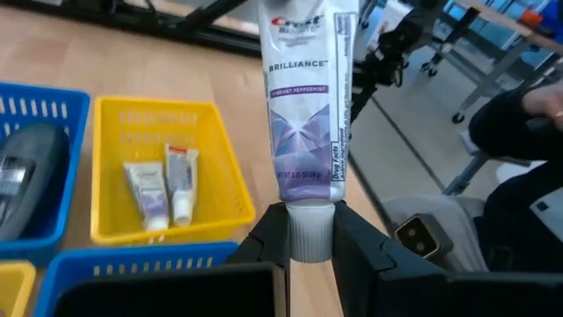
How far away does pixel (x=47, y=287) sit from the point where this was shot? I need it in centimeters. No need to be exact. 15
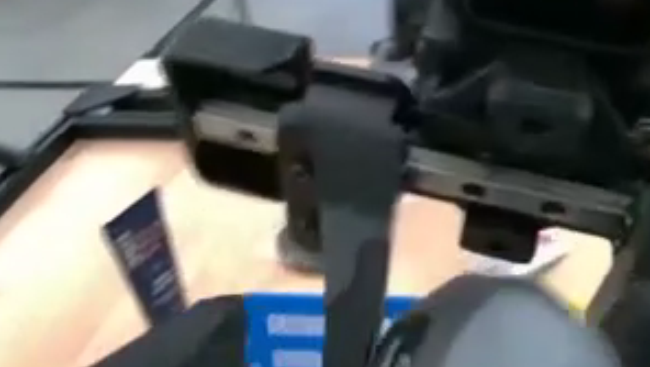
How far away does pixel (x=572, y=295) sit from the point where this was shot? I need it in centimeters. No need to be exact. 45
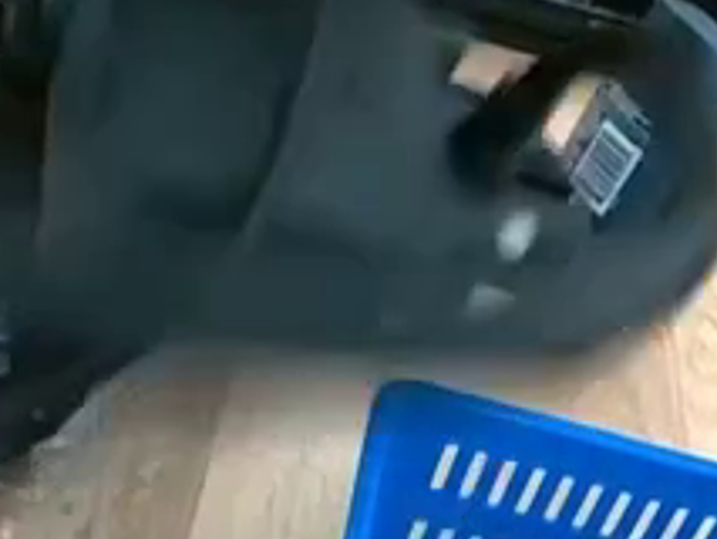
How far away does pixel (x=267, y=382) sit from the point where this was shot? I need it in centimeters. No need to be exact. 31
